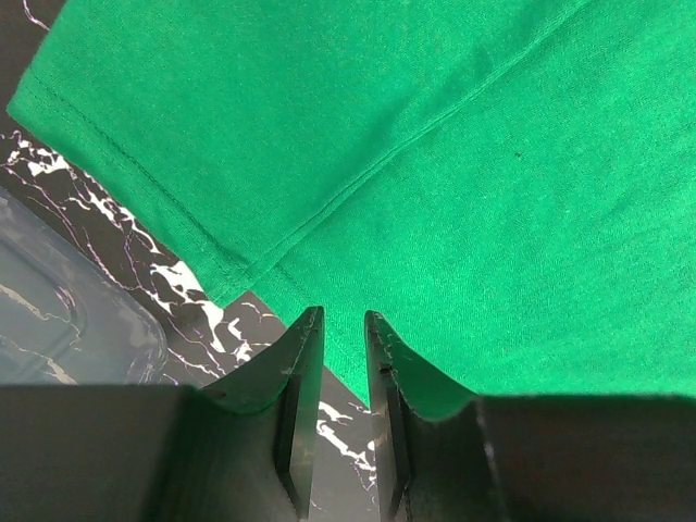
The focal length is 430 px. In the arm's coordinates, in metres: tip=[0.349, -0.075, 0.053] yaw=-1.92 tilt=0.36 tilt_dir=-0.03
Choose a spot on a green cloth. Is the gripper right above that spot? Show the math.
Green cloth: pixel (470, 169)
Spot straight below the gripper: (356, 261)
Error right in the picture ~ 0.042 m
Error up in the picture ~ 0.044 m
Picture right, in the arm's axes = (cos(yaw), sin(yaw)) = (cos(-1.92), sin(-1.92)) = (-0.342, -0.940)
Picture up, in the arm's axes = (-sin(yaw), cos(yaw)) = (0.940, -0.342)
Move = error right * picture right + error up * picture up = 0.042 * (-0.342, -0.940) + 0.044 * (0.940, -0.342) = (0.027, -0.055) m
Goal = tip + move = (0.349, -0.075) + (0.027, -0.055) = (0.376, -0.130) m
Length of the move = sqrt(0.027**2 + (-0.055)**2) = 0.061 m
Lined up (within 0.02 m)? 0.061 >= 0.02, so no
